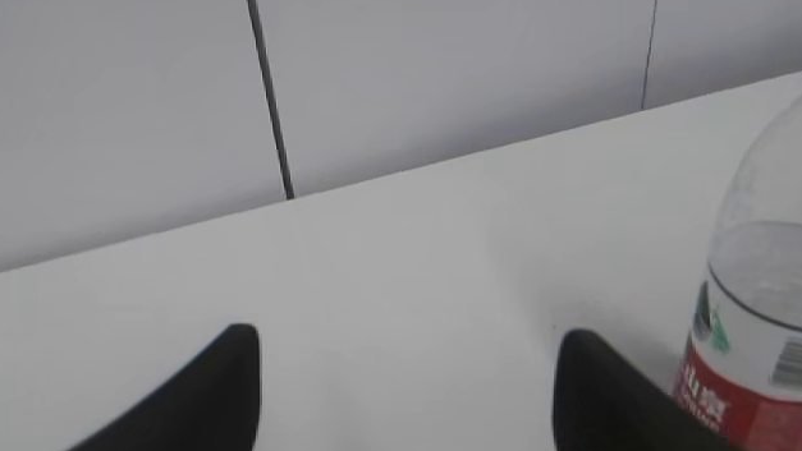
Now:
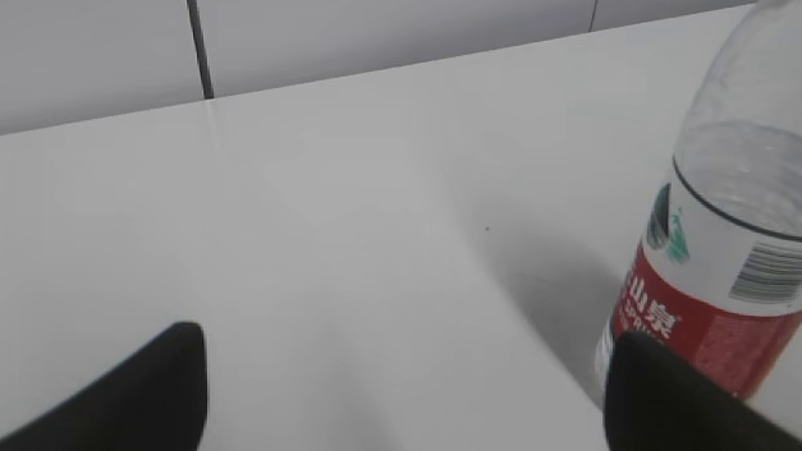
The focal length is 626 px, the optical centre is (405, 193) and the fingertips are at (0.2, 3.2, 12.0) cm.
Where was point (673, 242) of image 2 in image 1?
[715, 334]
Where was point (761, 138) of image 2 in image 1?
[791, 235]
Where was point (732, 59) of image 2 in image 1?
[753, 171]
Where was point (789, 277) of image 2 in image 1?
out of view
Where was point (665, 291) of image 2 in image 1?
[713, 379]
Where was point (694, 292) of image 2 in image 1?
[739, 380]
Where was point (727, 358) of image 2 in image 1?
[778, 440]
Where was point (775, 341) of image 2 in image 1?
out of view
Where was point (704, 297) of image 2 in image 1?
[748, 384]
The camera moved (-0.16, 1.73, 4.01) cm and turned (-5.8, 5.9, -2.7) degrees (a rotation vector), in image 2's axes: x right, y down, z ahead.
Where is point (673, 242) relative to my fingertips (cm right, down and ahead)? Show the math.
In image 1: (715, 334)
Lens distortion: small
Without the rotation = (715, 334) rotated by (5.8, -5.9, 2.7) degrees = (629, 276)
Disparity in x = 629 - 673 = -44 px
Pixels from centre = 629 - 405 = 224 px
Depth = (focal length * move right - pixels from centre * move ahead) / disparity = (626 * (-0.16) - 224 * 4.01) / (-44) = (-100.16 - 898.24) / (-44) = -998.4 / (-44) = 22.7 cm
Right of the camera = (x - centre x) * depth / focal length = (673 - 405) * 22.7 / 626 = 9.7 cm
Down from the camera = (y - centre y) * depth / focal length = (242 - 193) * 22.7 / 626 = 1.8 cm
Offset = (right, down, depth) - fingertips = (9.7, 1.8, 22.7) - (0.2, 3.2, 12.0) = (9.5, -1.4, 10.7) cm
Between the fingers? no
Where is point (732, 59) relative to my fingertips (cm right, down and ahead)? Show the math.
In image 1: (753, 171)
Lens distortion: small
Without the rotation = (753, 171) rotated by (5.8, -5.9, 2.7) degrees = (677, 124)
Disparity in y = 124 - 59 = 65 px
Pixels from centre = 124 - 193 = -69 px
Depth = (focal length * move down - pixels from centre * move ahead) / disparity = (626 * 1.73 - (-69) * 4.01) / 65 = (1082.98 - (-276.69)) / 65 = 1359.67 / 65 = 20.9 cm
Right of the camera = (x - centre x) * depth / focal length = (732 - 405) * 20.9 / 626 = 10.9 cm
Down from the camera = (y - centre y) * depth / focal length = (59 - 193) * 20.9 / 626 = -4.5 cm
Offset = (right, down, depth) - fingertips = (10.9, -4.5, 20.9) - (0.2, 3.2, 12.0) = (10.7, -7.7, 8.9) cm
Between the fingers? no
